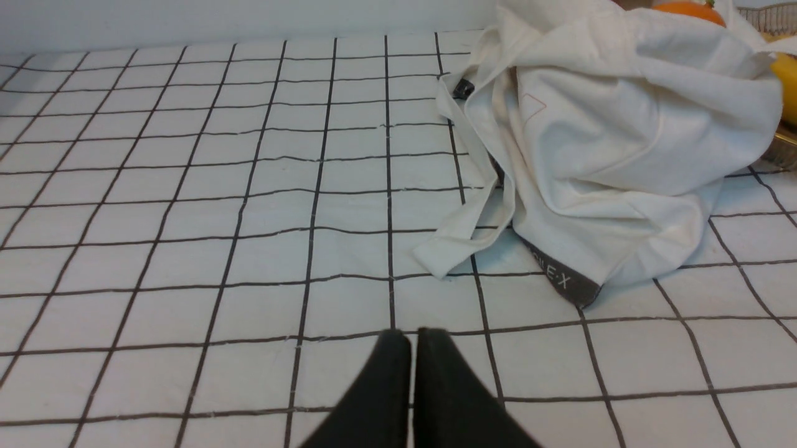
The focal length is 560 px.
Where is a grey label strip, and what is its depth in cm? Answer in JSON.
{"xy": [560, 283], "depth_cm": 29.8}
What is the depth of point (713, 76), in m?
0.29
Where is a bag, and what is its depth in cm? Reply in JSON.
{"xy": [623, 155], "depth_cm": 30.9}
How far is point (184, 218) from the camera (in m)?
0.35
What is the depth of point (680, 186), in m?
0.32
